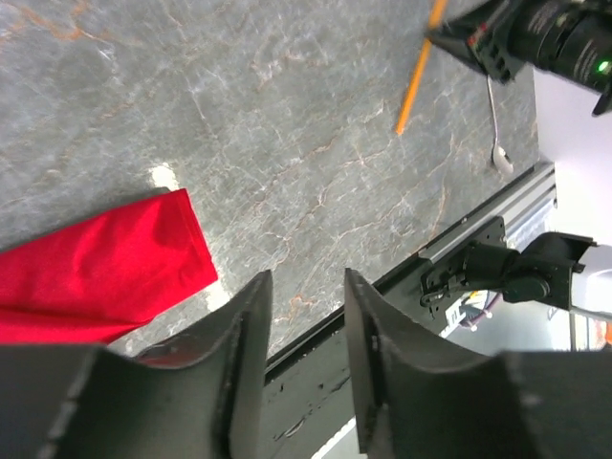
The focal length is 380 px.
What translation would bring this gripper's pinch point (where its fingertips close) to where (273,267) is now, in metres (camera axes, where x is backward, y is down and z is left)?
(-0.200, 0.015, 0.034)

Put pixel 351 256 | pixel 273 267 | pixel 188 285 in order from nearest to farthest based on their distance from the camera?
pixel 188 285, pixel 273 267, pixel 351 256

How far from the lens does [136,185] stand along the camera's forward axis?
0.271m

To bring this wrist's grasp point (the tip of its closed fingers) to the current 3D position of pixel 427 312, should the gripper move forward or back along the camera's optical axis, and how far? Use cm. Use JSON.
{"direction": "back", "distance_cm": 5.1}

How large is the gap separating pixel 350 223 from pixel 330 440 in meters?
0.246

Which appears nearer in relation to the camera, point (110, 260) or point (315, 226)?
point (110, 260)

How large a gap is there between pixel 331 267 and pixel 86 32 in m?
0.281

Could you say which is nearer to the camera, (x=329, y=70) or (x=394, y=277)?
(x=329, y=70)

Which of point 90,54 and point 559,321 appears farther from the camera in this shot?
point 559,321

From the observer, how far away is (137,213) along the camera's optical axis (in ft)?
0.821

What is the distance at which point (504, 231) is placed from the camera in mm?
588

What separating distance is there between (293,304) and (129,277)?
6.27 inches

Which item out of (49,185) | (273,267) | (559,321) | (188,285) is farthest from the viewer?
(559,321)

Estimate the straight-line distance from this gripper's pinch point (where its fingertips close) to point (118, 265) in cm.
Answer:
16.5

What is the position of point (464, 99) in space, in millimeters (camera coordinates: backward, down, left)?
(-496, -175, -204)

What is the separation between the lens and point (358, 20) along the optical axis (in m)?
0.373

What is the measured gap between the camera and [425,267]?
1.594ft

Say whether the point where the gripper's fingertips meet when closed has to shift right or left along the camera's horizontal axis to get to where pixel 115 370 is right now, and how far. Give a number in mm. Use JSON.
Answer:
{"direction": "left", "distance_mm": 22}

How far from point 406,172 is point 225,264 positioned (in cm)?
24.6

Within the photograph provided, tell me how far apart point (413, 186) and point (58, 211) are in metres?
0.362

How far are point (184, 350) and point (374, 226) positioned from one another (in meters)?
0.362

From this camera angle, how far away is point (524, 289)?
43.7cm

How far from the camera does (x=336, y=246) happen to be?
393 millimetres

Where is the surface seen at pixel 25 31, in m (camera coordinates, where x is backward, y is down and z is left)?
(-0.223, -0.120, 0.172)

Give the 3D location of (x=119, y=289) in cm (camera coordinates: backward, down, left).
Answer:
(-25.7, 4.0, 13.3)

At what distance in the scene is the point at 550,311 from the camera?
75.8 centimetres

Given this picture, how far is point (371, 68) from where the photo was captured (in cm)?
39.1
